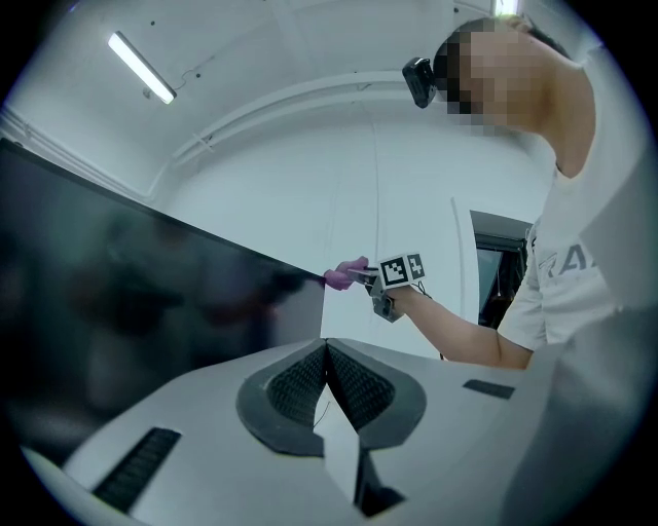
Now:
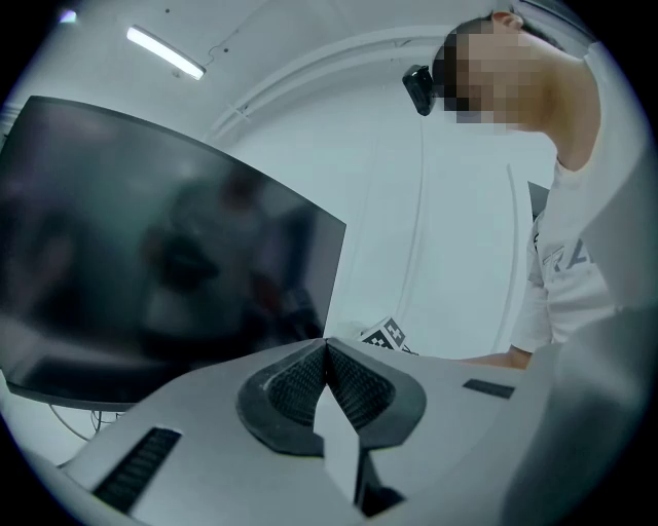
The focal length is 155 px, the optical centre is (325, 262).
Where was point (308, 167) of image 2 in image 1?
[274, 206]
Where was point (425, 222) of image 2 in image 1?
[384, 256]
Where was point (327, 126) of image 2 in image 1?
[290, 165]
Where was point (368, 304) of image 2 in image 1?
[344, 334]
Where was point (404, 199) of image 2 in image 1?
[365, 237]
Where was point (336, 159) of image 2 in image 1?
[301, 199]
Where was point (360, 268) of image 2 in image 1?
[332, 302]
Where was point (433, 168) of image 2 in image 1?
[388, 208]
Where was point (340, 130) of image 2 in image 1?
[303, 171]
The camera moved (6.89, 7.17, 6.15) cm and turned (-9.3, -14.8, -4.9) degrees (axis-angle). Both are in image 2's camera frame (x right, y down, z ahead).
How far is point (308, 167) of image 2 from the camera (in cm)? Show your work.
In image 1: (274, 206)
Lens distortion: too large to triangulate
Depth ≈ 114.5 cm
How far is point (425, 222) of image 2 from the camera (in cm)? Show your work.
In image 1: (384, 256)
Lens distortion: too large to triangulate
Depth ≈ 69.3 cm
